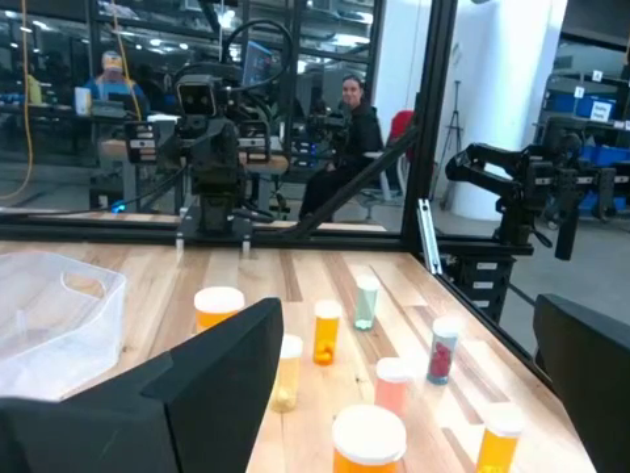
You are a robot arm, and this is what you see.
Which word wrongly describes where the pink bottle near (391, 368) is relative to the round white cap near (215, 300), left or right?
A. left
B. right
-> A
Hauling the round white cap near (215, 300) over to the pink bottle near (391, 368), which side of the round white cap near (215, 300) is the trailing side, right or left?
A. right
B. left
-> B
